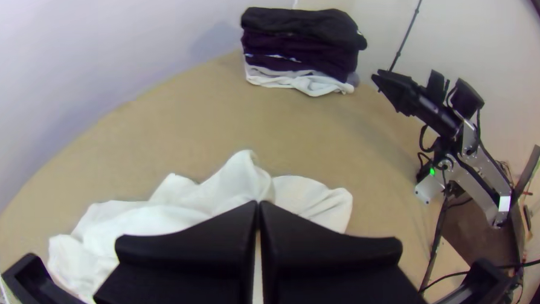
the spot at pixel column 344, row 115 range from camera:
20 inches
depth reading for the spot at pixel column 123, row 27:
15 inches
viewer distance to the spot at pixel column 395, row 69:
58 inches
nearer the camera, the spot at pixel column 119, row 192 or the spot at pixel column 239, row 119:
The spot at pixel column 119, row 192
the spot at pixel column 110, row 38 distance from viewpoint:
14 inches
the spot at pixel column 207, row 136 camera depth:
16 inches
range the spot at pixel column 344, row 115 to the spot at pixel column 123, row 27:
25 inches
